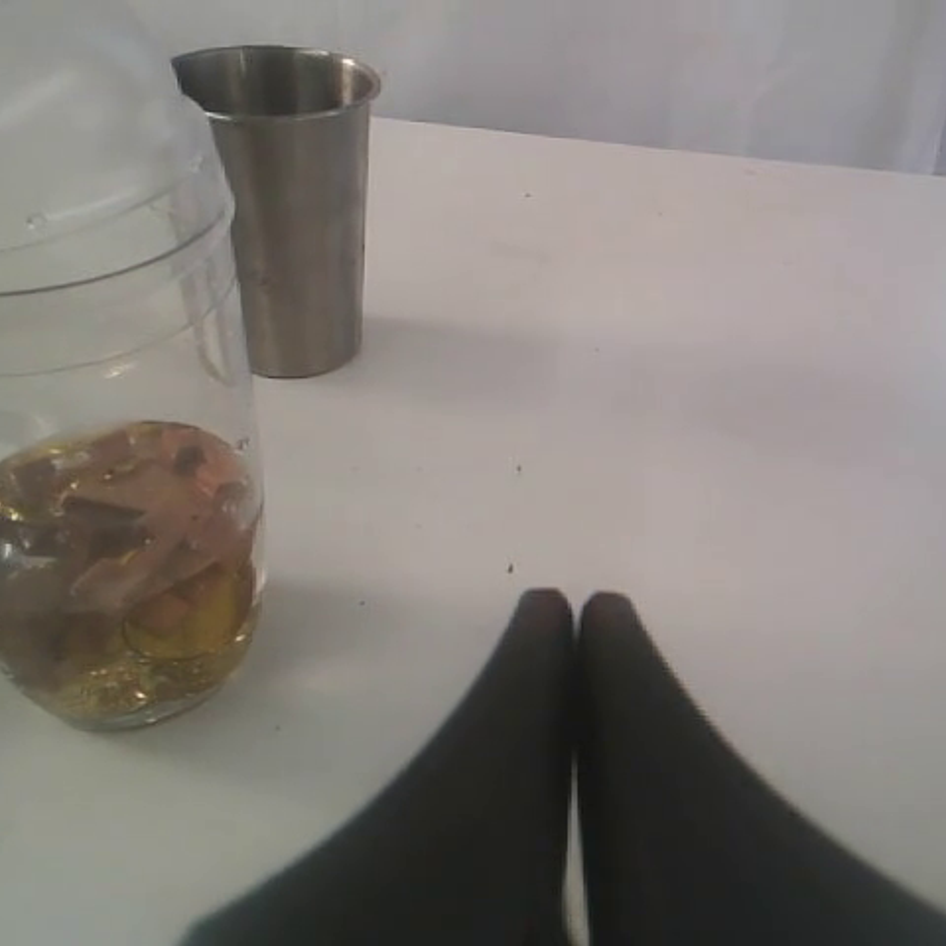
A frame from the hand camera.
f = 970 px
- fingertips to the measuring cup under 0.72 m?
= yep
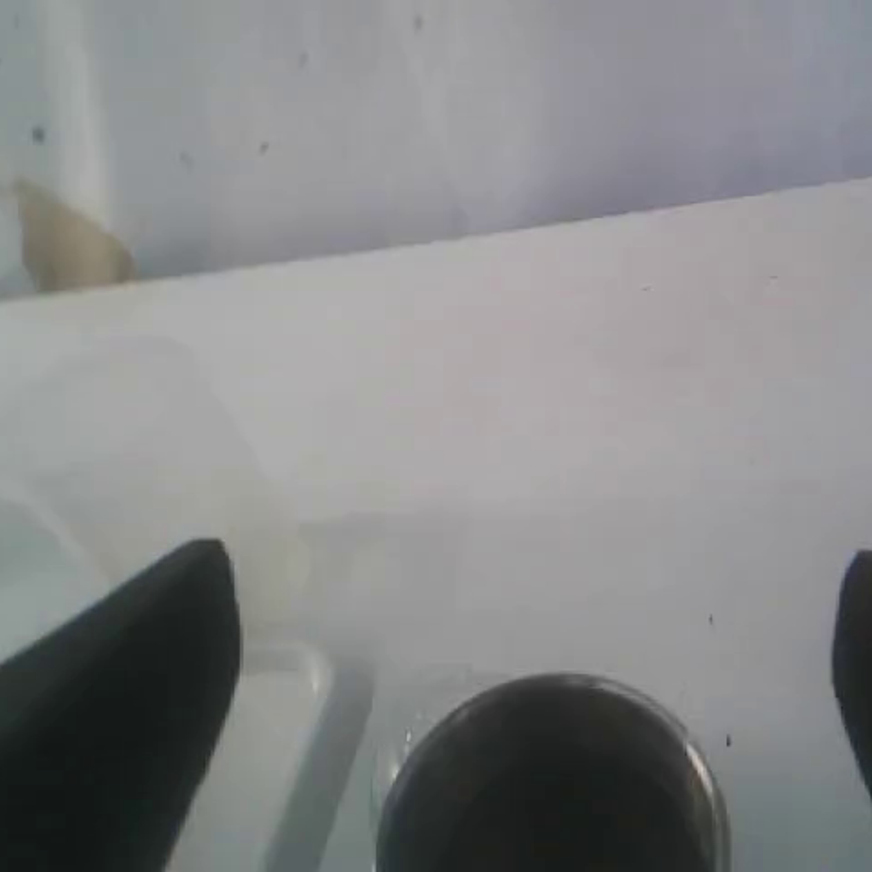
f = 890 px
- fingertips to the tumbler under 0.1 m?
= nope
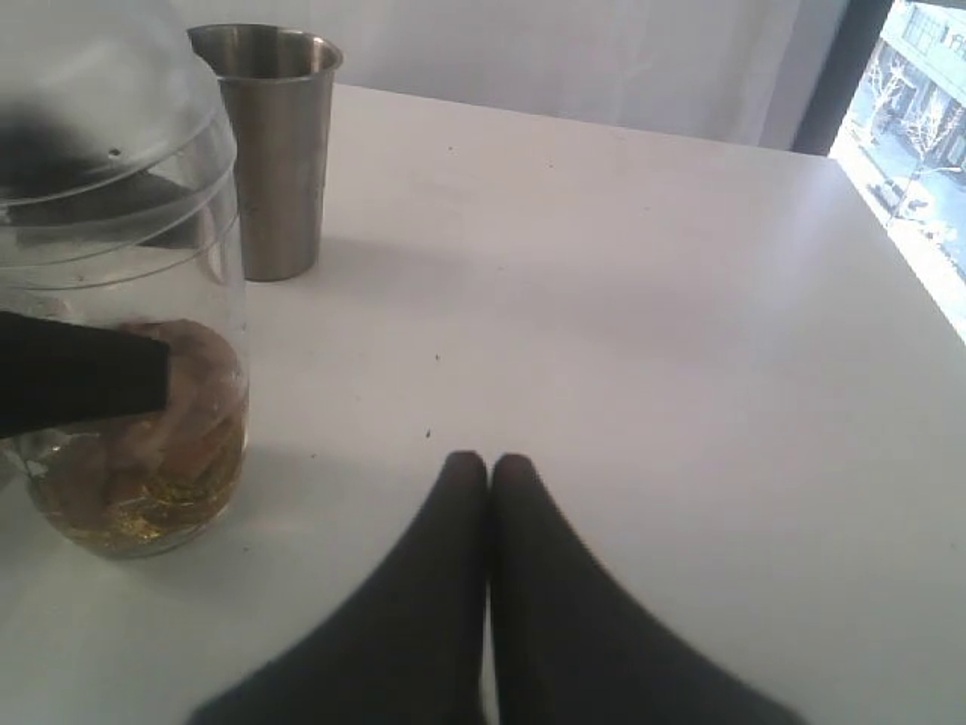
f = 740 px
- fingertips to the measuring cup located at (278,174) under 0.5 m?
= yep
